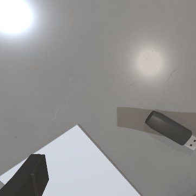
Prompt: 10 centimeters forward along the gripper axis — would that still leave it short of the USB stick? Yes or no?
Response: No

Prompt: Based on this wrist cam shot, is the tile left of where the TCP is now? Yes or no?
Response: Yes

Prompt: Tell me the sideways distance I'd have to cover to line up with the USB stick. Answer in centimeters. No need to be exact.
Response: Right: 4 centimeters

